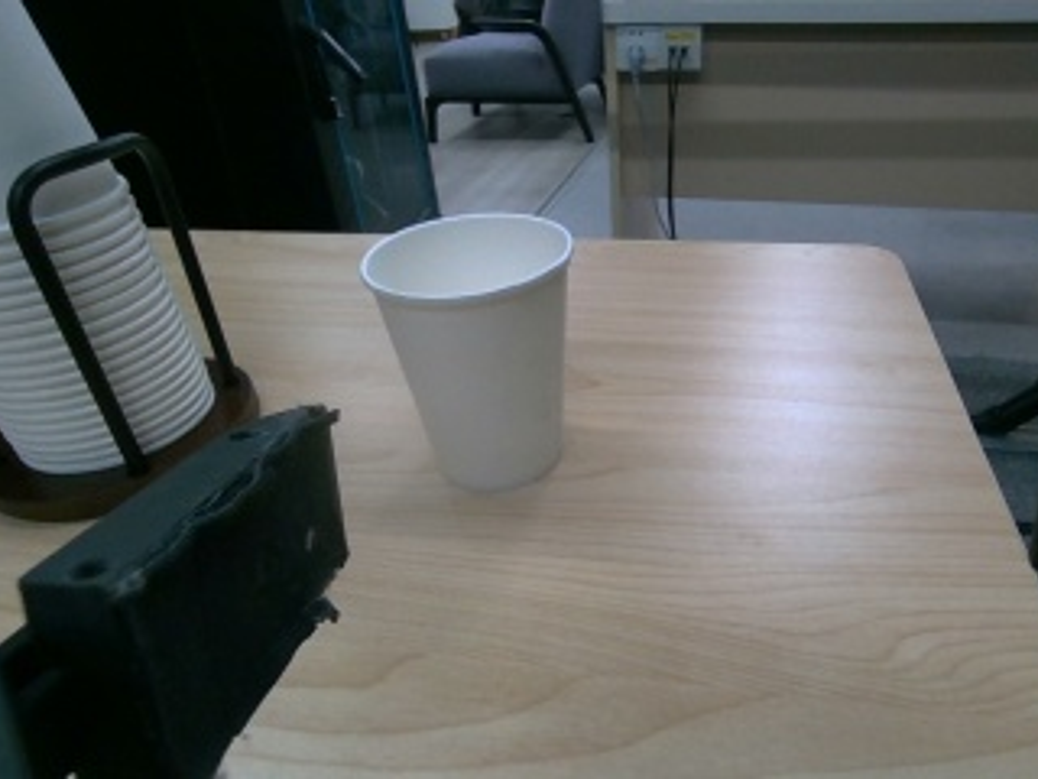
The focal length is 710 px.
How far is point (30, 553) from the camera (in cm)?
25.8
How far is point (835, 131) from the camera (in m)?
1.416
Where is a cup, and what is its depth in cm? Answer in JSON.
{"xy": [475, 348], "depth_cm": 23.6}
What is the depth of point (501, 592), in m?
0.237
